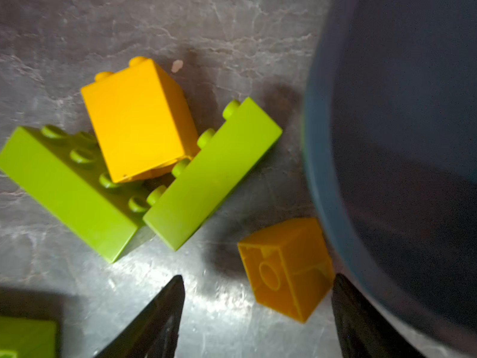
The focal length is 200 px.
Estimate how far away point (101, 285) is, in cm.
11.6
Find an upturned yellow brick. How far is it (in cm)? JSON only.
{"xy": [284, 269], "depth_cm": 8.1}
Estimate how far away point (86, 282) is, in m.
0.116
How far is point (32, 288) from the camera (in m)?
0.118
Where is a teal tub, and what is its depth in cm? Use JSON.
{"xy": [436, 124], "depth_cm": 10.4}
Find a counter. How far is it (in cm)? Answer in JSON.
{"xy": [50, 46], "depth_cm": 11.3}
